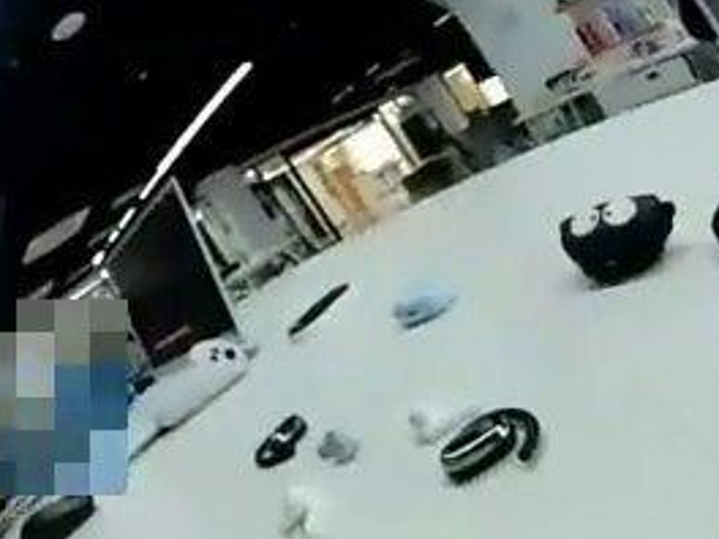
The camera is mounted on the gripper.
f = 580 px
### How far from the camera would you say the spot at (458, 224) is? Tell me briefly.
77.8 centimetres.

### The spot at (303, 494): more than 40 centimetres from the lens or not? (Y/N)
N

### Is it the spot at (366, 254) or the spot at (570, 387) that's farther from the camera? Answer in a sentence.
The spot at (366, 254), it's more distant.

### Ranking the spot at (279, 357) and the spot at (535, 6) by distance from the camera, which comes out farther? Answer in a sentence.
The spot at (535, 6) is deeper.

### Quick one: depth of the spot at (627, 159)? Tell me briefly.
60.3 centimetres or so.

